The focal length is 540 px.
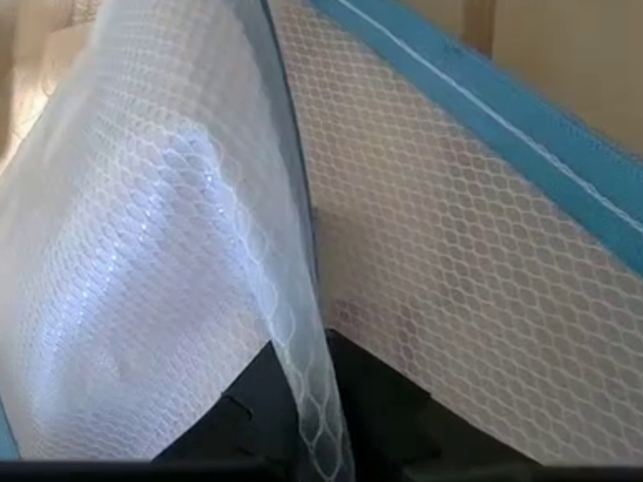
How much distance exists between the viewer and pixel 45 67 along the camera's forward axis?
26.6cm

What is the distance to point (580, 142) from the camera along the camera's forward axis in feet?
0.497

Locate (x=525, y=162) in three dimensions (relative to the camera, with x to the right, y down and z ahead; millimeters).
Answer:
(56, -22, 158)

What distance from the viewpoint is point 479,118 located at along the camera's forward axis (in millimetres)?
165

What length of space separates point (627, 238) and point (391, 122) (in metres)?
0.075

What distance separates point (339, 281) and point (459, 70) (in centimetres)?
7.4

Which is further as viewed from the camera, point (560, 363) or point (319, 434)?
point (560, 363)

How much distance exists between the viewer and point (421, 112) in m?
0.175

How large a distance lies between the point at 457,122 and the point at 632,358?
0.080 metres

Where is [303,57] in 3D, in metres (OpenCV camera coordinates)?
(-0.007, -0.067, 0.198)

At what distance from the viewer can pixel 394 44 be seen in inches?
7.12

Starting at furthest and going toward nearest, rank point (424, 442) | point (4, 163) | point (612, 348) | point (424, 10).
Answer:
point (4, 163)
point (424, 10)
point (612, 348)
point (424, 442)

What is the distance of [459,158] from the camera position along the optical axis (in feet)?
0.548

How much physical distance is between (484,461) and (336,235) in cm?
12.3

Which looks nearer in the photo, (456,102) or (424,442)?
(424,442)

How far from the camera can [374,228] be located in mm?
173

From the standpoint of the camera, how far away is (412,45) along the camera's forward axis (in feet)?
0.582

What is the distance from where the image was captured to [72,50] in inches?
10.20

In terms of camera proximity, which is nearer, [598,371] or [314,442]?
[314,442]

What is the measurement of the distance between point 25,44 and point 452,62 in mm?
235

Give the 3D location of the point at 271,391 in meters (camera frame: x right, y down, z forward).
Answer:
(-0.007, 0.021, 0.073)

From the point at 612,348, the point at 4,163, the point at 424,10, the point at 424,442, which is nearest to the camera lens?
the point at 424,442
